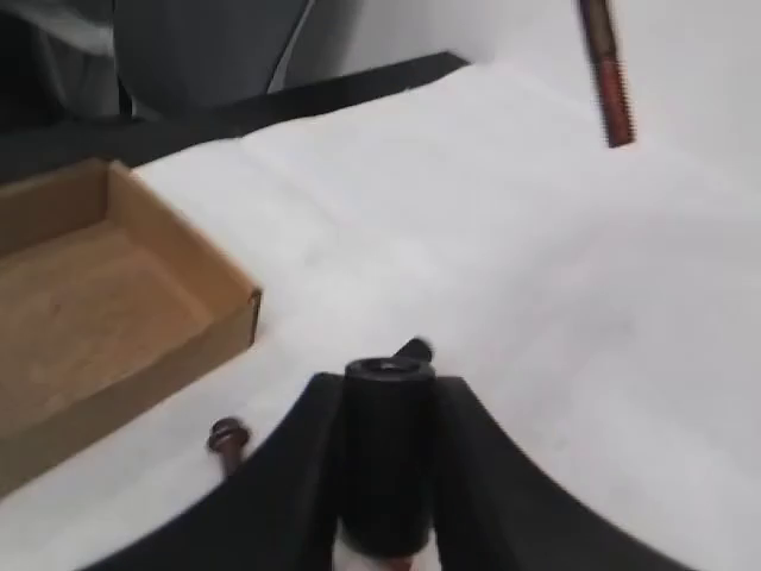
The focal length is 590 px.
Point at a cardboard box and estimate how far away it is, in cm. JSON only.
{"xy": [156, 370], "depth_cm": 28.3}
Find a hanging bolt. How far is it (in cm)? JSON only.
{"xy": [607, 83], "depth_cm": 18.2}
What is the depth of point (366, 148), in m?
0.539
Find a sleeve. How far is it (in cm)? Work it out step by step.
Position in the image: (387, 457)
Edges: (344, 449), (433, 449)
Span in the image = 433 - 344 = 89 px
Actual span ≈ 1.6 cm
Distance = focal length × actual span / span in the image = 590 × 1.6 / 89 = 10.6 cm
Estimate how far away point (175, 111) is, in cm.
98.3
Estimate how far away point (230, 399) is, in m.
0.311
